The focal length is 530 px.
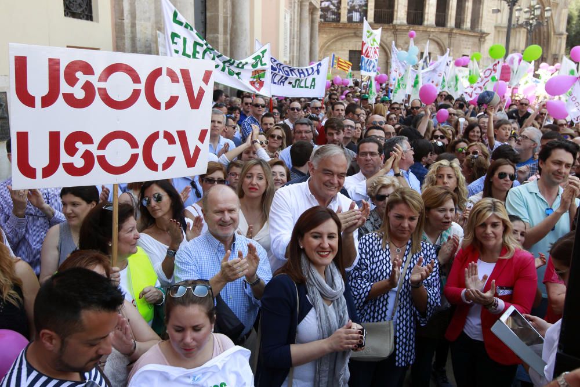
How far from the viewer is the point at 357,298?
3457 mm

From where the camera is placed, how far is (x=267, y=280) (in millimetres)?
3373

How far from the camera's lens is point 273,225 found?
12.3ft

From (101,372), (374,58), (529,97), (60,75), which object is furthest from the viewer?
(529,97)

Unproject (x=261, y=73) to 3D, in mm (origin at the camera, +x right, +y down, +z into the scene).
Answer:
(-446, -1865, 8180)

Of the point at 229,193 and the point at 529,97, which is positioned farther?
the point at 529,97

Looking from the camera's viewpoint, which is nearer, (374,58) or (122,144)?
(122,144)

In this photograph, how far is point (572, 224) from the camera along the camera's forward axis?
4.46m

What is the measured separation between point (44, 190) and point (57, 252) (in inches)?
40.0

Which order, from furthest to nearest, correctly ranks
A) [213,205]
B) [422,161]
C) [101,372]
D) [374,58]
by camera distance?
[374,58]
[422,161]
[213,205]
[101,372]

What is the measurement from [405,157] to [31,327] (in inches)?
162

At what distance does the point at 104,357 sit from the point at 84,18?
20.6 ft

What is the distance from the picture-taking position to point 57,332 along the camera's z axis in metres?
1.88

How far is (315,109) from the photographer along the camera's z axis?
1326 centimetres

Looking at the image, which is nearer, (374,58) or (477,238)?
(477,238)

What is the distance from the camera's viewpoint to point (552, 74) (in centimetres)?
1895

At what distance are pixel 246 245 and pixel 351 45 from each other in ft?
156

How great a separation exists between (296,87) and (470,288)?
7491 mm

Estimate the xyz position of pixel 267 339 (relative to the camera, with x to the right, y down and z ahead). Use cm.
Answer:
(-12, 77, 277)

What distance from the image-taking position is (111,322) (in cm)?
200

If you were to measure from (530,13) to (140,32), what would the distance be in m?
22.7

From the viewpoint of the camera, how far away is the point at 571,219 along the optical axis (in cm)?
451

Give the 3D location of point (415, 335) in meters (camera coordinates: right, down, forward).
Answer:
(0.93, 1.05, 3.90)
